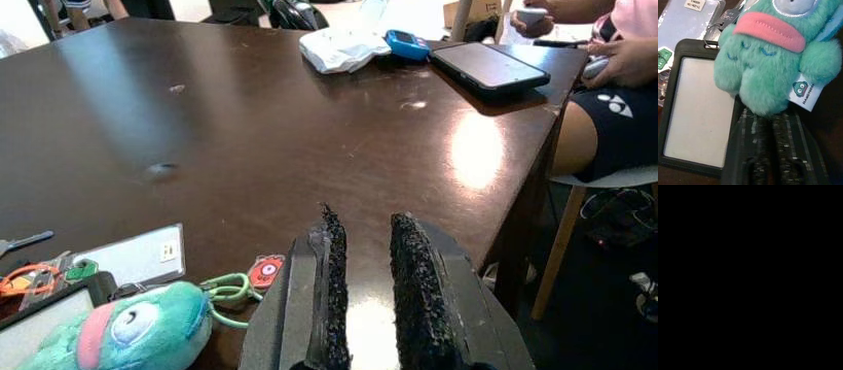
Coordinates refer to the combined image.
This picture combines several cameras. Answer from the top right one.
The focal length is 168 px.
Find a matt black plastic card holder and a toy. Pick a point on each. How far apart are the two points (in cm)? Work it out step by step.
Matt black plastic card holder: pixel (698, 115), depth ≈ 10.8 cm
Toy: pixel (775, 49), depth ≈ 7.9 cm
Difference across the image ≈ 5.8 cm
Depth difference = 10.8 - 7.9 = 2.9 cm
Total distance = sqrt(difference across the image^2 + depth difference^2) = sqrt(5.8^2 + 2.9^2) = 6.5 cm
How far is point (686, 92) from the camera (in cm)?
11.1
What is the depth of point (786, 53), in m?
0.079
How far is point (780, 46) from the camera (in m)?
0.079
